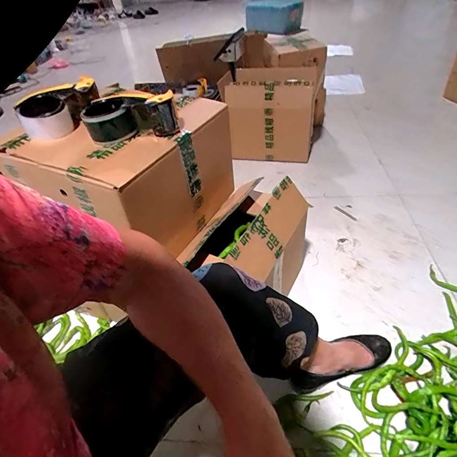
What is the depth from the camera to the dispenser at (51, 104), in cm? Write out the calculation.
Opposite edges: (19, 122), (99, 96)
Real size parallel to the image plane ≈ 17.0 cm
Apparent size = √((99 − 19)² + (122 − 96)²) = 84 px
Focal length ≈ 320 px
Distance from the camera = focal length × real size / apparent size = 320 × 17.0 / 84 = 64.8 cm
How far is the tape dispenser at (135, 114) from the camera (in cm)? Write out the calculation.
Opposite edges: (82, 122), (175, 109)
Real size parallel to the image plane ≈ 17.2 cm
Apparent size = √((175 − 82)² + (122 − 109)²) = 94 px
Distance from the camera = focal length × real size / apparent size = 320 × 17.2 / 94 = 58.6 cm
